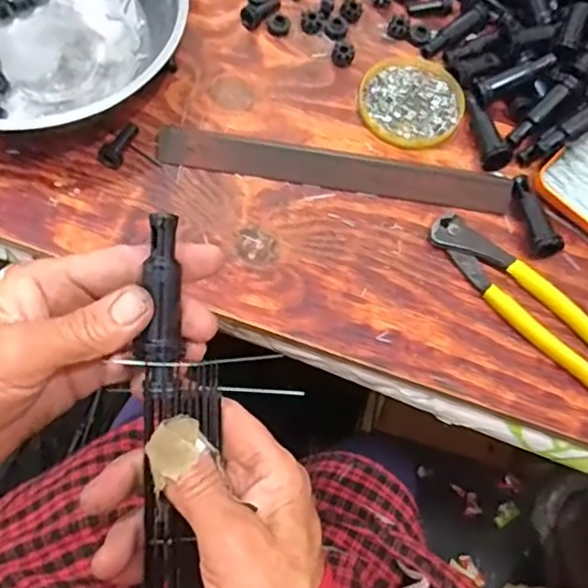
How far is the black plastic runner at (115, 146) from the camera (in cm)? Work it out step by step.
Endpoints: (129, 122), (107, 167)
Real size ≈ 3.8 cm
Apparent size = √((129 − 107)² + (167 − 122)²) = 50 px
Focal length ≈ 620 px
Distance from the camera = focal length × real size / apparent size = 620 × 3.8 / 50 = 47.1 cm
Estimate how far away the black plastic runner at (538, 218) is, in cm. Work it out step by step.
Endpoints: (513, 178), (556, 253)
Real size ≈ 6.4 cm
Apparent size = √((556 − 513)² + (253 − 178)²) = 86 px
Distance from the camera = focal length × real size / apparent size = 620 × 6.4 / 86 = 46.1 cm
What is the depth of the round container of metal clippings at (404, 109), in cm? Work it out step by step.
Endpoints: (357, 103), (465, 103)
Real size ≈ 8.9 cm
Apparent size = 465 − 357 = 108 px
Distance from the camera = focal length × real size / apparent size = 620 × 8.9 / 108 = 51.1 cm
